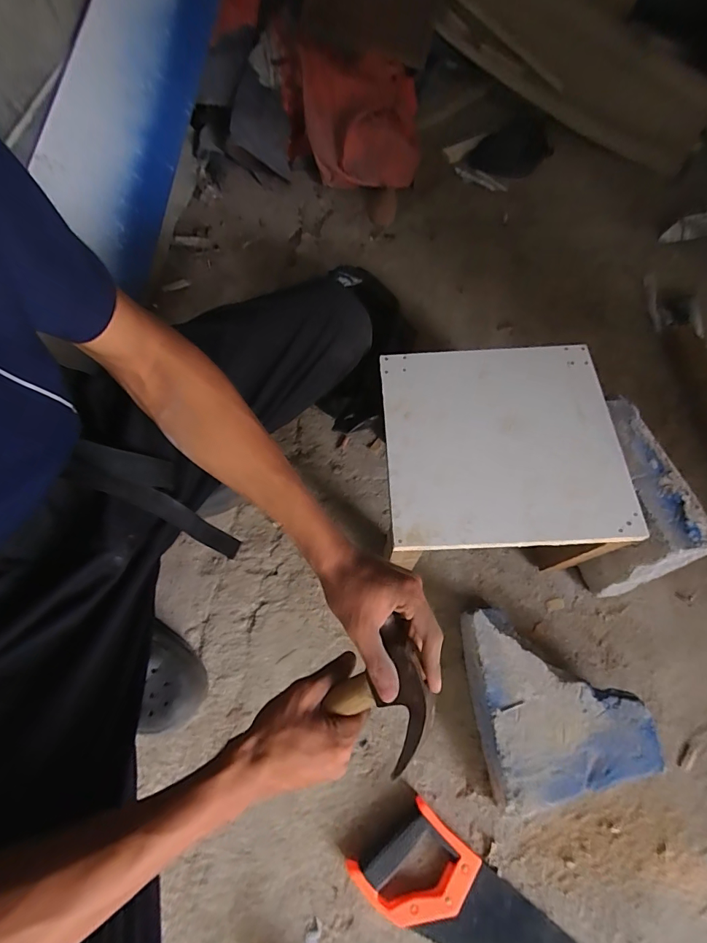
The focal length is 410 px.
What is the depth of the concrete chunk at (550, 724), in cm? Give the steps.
Edge pixels: (481, 608), (533, 816)
Actual span ≈ 29.5 cm
Span in the image = sqrt((533 - 481)^2 + (816 - 608)^2) = 214 px
Distance = focal length * actual span / span in the image = 410 * 29.5 / 214 = 56.5 cm
